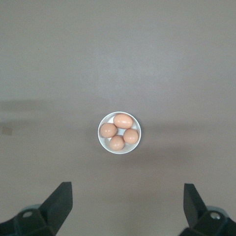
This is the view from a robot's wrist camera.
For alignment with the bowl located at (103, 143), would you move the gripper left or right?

left

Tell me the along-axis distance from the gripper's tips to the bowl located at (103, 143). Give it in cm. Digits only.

37.4

